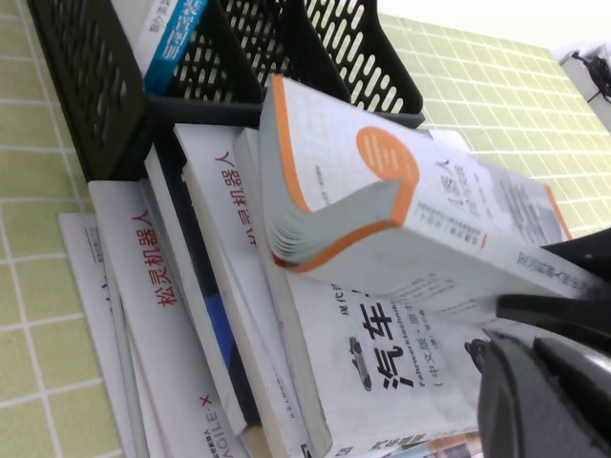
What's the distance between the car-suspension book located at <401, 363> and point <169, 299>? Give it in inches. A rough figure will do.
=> Looks like 6 inches.
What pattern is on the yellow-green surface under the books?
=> It has a grid of pale lines forming squares.
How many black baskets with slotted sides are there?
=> One basket
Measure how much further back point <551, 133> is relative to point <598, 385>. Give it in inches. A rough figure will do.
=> Point <551, 133> sits 32 inches further back.
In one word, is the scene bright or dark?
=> Bright
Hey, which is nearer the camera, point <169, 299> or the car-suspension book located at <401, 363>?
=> The closer one is the car-suspension book located at <401, 363>.
